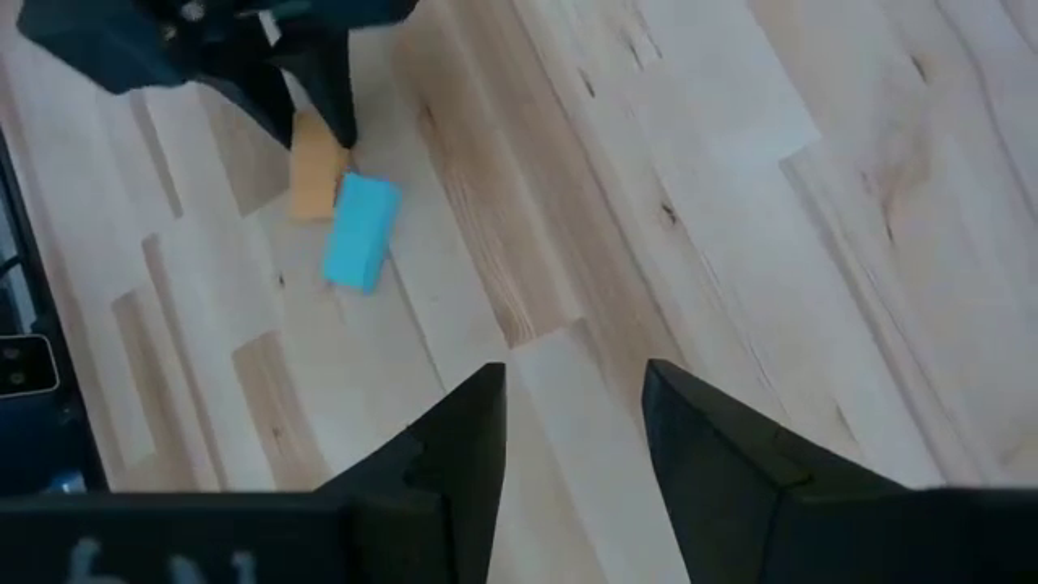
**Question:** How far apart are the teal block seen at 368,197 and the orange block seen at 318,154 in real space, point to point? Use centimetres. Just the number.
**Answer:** 4.3

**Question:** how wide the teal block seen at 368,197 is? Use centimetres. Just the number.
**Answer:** 3.3

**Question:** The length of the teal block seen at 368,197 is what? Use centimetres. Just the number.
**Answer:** 6.0

